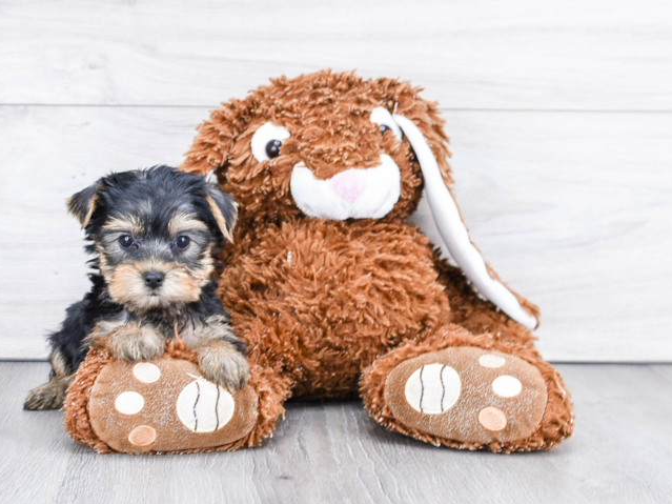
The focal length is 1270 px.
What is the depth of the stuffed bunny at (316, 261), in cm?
95.4
